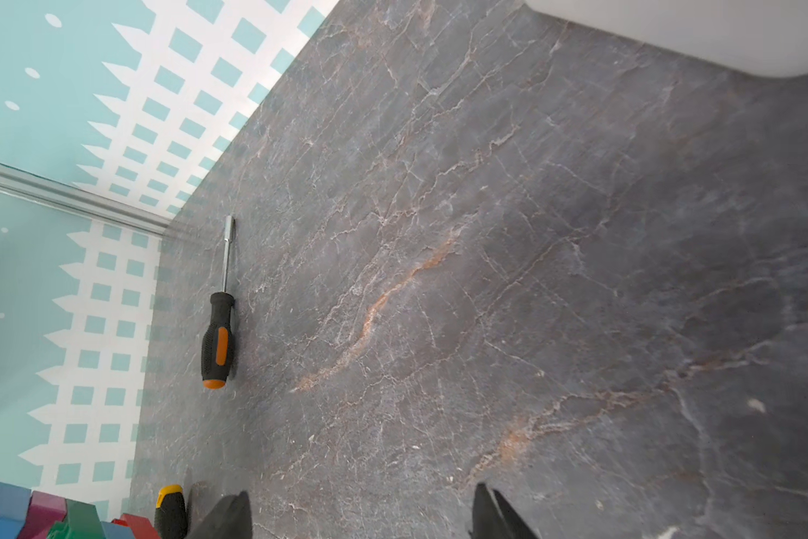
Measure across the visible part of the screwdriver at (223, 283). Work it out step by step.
True span ≈ 20.4 cm
Edges: (214, 388), (229, 215)
Span in the image = √((229 - 214)² + (388 - 215)²) = 174 px
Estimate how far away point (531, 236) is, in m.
0.173
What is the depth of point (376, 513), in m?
0.214
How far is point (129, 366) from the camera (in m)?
0.707
